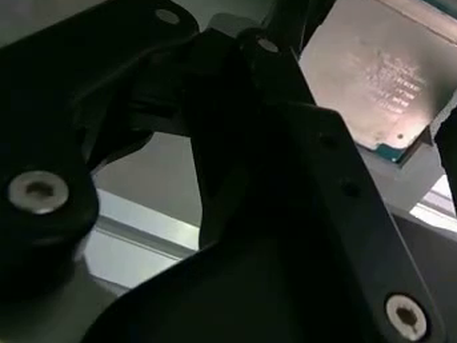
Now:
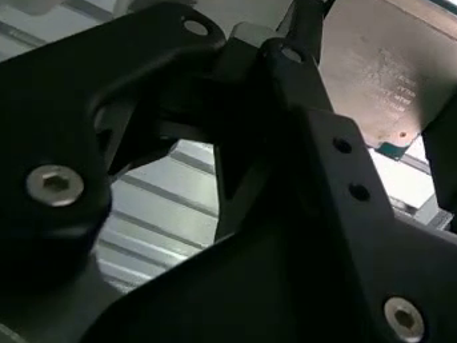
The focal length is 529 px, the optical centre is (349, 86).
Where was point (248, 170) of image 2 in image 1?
on the gripper
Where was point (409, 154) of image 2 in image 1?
hidden
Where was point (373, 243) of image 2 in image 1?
on the gripper
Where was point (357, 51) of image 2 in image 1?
moved
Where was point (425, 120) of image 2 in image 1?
moved
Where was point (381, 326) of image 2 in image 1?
on the gripper
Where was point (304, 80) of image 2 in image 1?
on the gripper
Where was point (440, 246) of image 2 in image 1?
on the gripper
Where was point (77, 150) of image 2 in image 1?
on the gripper
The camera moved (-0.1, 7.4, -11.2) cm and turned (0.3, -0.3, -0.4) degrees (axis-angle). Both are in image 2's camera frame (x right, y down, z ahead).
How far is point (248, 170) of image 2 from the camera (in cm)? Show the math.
In image 1: it moves with the camera, so can't triangulate
Depth ≈ 9.6 cm
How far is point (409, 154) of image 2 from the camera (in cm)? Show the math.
In image 1: hidden, so can't triangulate
Depth ≈ 36.1 cm
